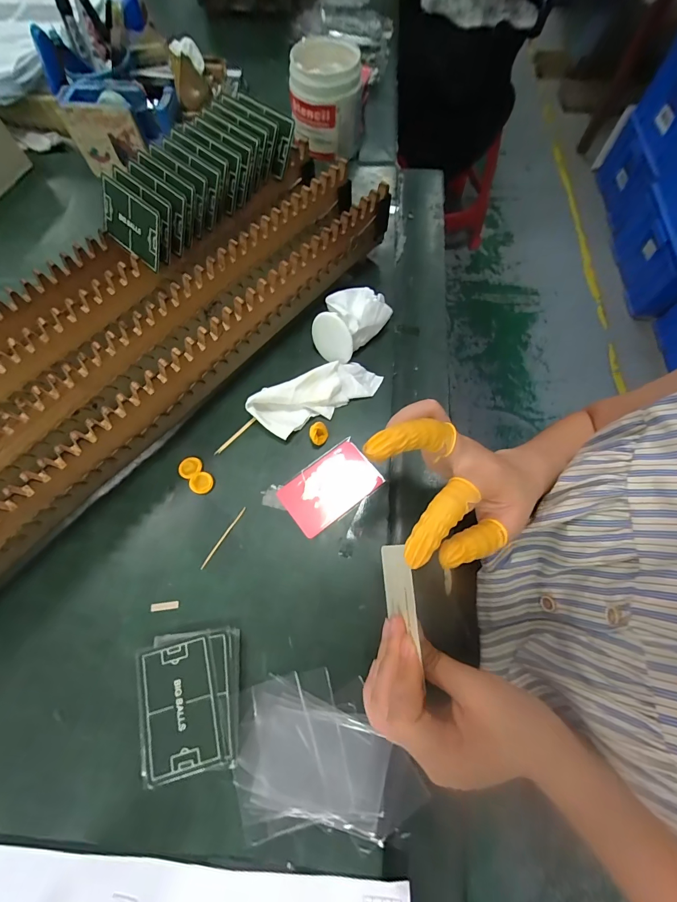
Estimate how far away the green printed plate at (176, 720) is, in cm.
26.9
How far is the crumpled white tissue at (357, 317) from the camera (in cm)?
38.1
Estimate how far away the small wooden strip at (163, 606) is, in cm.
29.8
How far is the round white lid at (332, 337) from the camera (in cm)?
36.3
